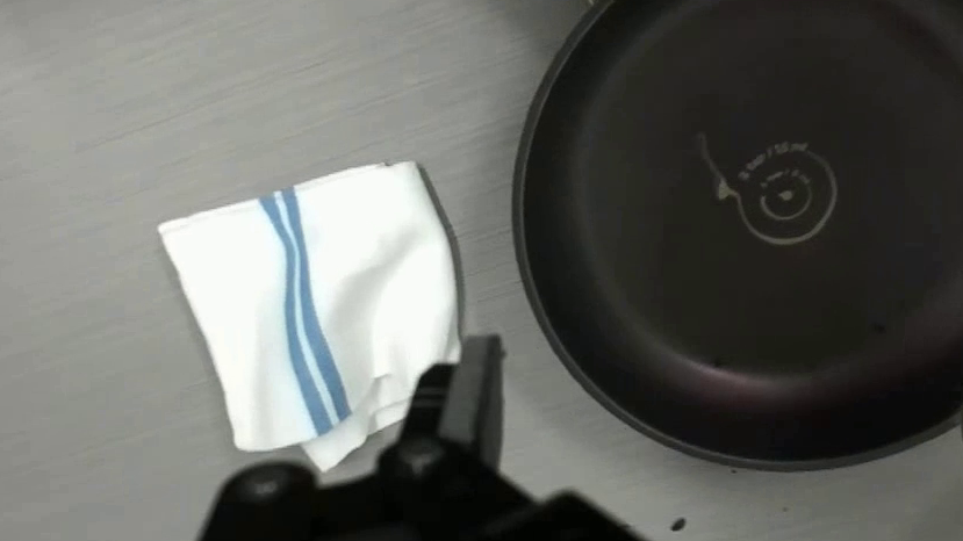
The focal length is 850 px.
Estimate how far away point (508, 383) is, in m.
0.54
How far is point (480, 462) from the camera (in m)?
0.12
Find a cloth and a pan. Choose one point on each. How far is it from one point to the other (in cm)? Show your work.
Cloth: pixel (314, 307), depth ≈ 47.6 cm
Pan: pixel (814, 178), depth ≈ 47.5 cm
Gap in the image plane ≈ 28.8 cm
Depth gap = 47.6 − 47.5 = 0.1 cm
Straight-line distance = √(gap in the image plane² + depth gap²) = √(28.8² + 0.1²) = 28.8 cm
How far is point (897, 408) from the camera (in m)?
0.49
